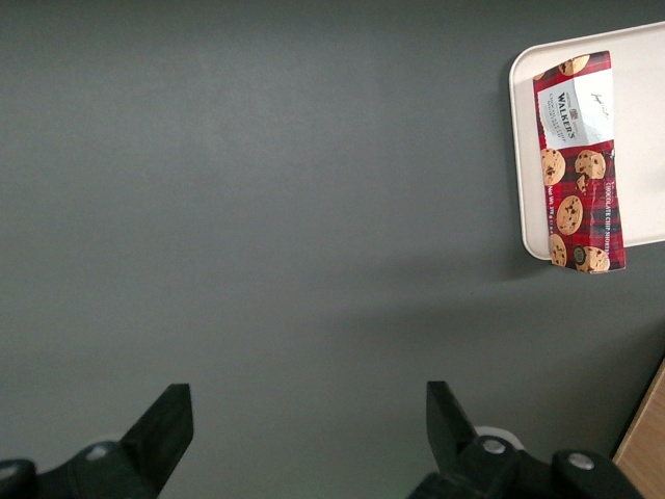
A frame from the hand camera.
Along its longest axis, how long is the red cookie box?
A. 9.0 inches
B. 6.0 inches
A

